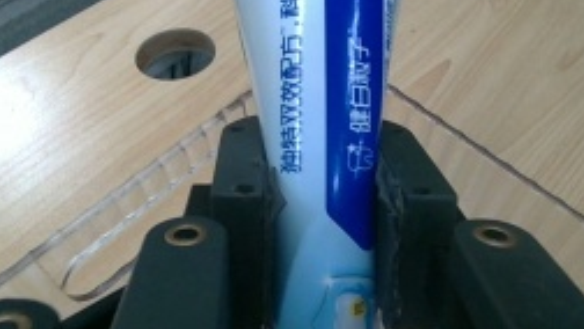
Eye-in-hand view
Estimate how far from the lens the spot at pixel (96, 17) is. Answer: About 332 millimeters
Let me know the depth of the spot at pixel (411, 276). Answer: About 84 millimeters
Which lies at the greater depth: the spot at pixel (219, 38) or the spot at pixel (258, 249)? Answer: The spot at pixel (219, 38)
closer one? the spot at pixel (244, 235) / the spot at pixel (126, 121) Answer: The spot at pixel (244, 235)
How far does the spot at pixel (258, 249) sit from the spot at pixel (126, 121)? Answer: About 210 millimeters
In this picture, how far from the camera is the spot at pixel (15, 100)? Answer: About 282 millimeters
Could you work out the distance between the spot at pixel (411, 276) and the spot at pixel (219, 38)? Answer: About 261 millimeters
